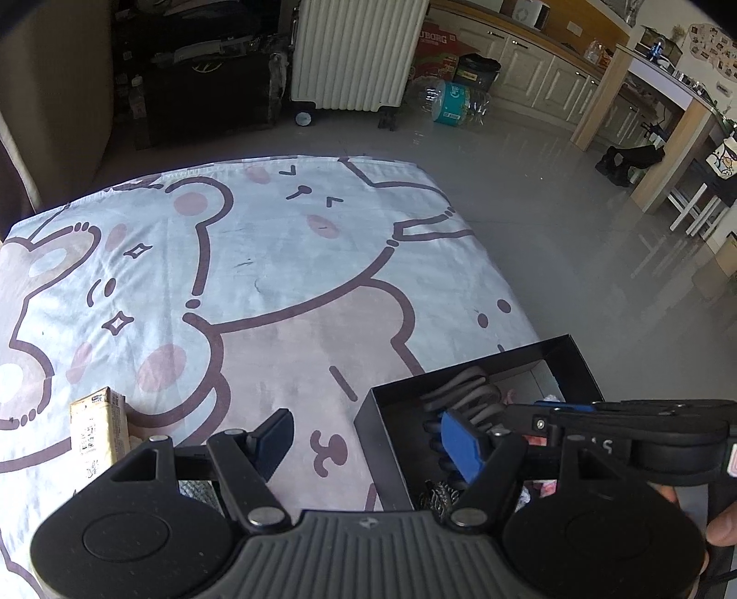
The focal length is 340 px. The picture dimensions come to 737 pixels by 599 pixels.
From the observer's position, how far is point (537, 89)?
1384 mm

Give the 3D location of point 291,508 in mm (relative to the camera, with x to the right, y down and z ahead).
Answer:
(-55, 126, 225)

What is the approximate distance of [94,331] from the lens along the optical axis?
0.858 ft

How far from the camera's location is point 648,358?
651 millimetres

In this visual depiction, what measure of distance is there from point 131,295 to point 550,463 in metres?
0.367

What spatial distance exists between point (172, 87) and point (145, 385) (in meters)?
0.832

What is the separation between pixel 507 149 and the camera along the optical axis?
1.101 meters

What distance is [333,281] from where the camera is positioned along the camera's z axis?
1.130 feet

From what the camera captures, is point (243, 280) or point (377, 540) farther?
point (243, 280)

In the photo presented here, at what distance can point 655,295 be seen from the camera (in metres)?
0.827

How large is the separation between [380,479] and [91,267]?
0.384m

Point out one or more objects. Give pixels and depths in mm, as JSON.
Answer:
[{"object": "cartoon-bear cloth", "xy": [277, 277], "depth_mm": 334}, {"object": "glossy tiled floor", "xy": [576, 240], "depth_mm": 846}, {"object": "black open box", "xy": [571, 348], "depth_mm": 273}, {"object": "small tan packet", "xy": [99, 426], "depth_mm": 189}, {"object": "white ribbed suitcase", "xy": [355, 51], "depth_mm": 725}]

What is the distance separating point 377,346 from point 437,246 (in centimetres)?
17.1

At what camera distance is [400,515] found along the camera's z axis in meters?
0.061

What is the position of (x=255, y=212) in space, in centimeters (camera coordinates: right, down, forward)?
(-13.5, -15.0, 38.5)

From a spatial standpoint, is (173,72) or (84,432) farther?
(173,72)

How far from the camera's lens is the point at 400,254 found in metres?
0.387
